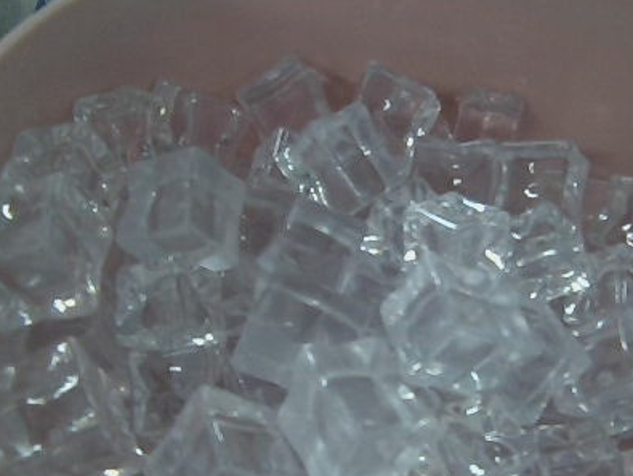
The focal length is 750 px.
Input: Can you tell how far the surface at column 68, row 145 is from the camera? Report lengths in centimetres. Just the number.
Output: 17.9
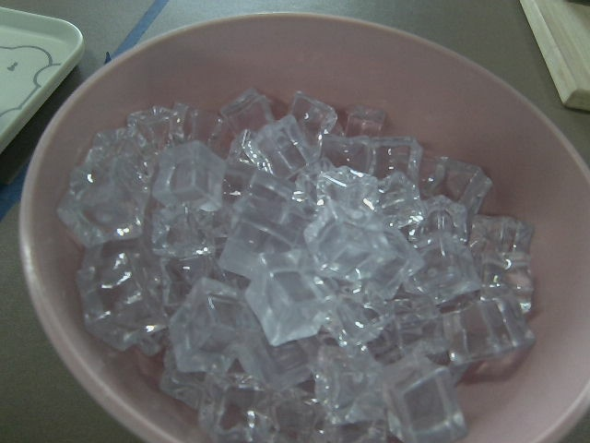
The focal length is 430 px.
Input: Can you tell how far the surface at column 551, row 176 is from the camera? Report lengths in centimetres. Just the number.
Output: 18.3
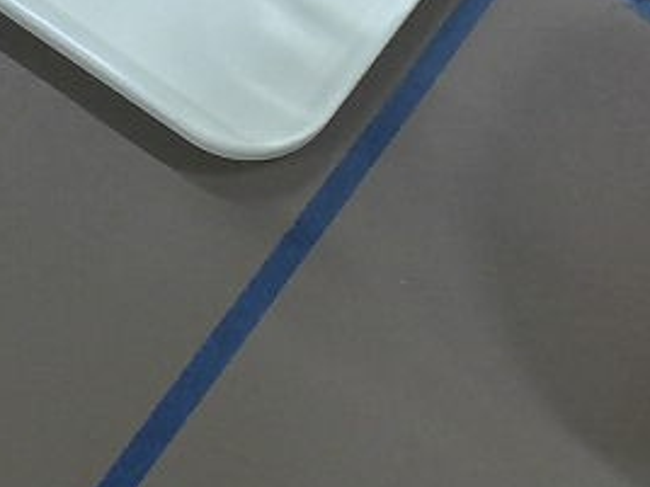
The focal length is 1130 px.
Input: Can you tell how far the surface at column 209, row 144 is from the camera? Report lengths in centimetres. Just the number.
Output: 37.2
